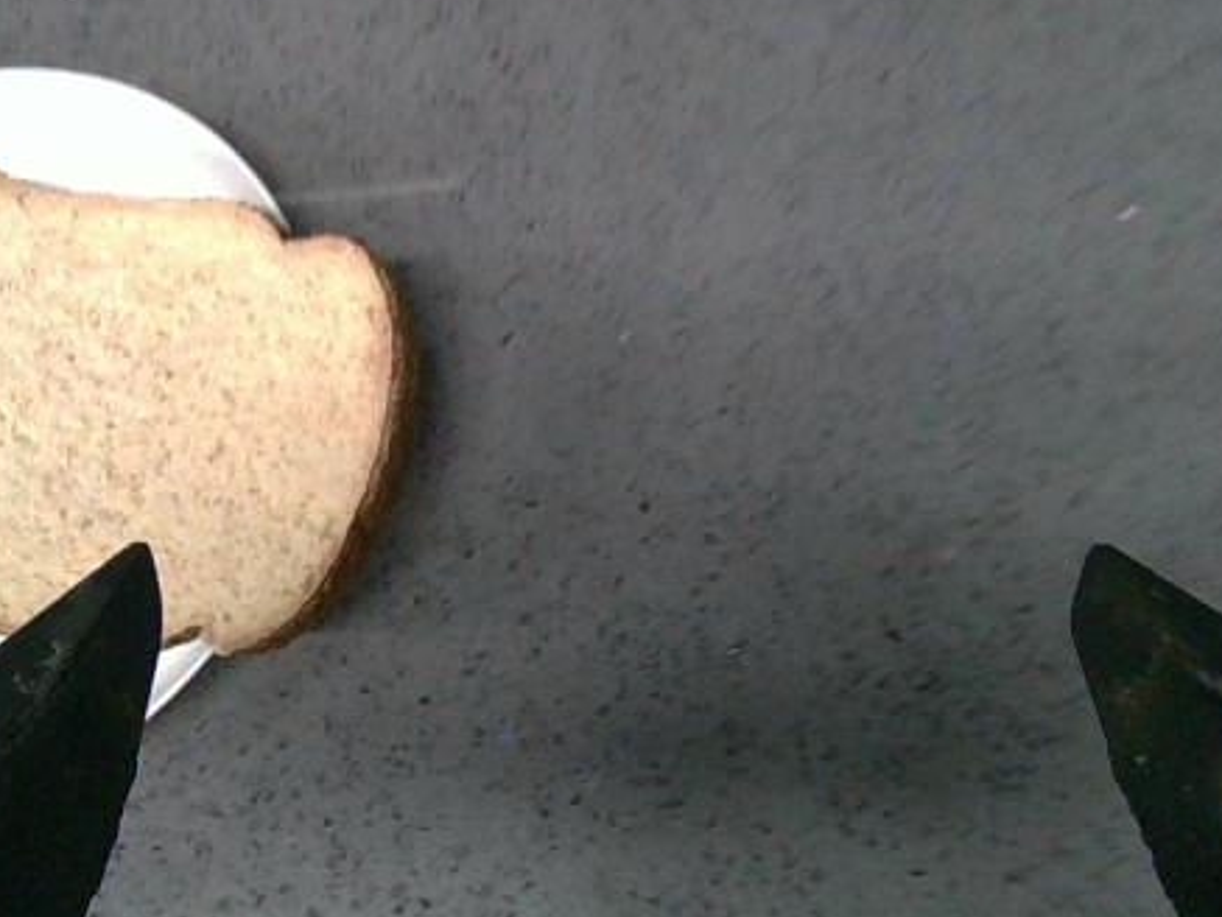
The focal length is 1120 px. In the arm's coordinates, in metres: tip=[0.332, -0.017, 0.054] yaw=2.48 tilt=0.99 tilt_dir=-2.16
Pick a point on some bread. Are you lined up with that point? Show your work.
Bread: at (116, 370)
Where the gripper would land if lowered vertically: (606, 752)
Error right in the picture ≈ -0.109 m
Error up in the picture ≈ 0.077 m
Picture right, in the arm's axes = (cos(yaw), sin(yaw)) = (cos(2.48), sin(2.48)) = (-0.789, 0.614)
Picture up, in the arm's axes = (-sin(yaw), cos(yaw)) = (-0.614, -0.789)
Move = error right × picture right + error up × picture up = -0.109 × (-0.789, 0.614) + 0.077 × (-0.614, -0.789) = (0.039, -0.128) m
New position = tip + move = (0.332, -0.017) + (0.039, -0.128) = (0.371, -0.145) m
Length of the move = √(0.039² + (-0.128)²) = 0.134 m
Lined up (within 0.02 m)? 0.134 ≥ 0.02, so no
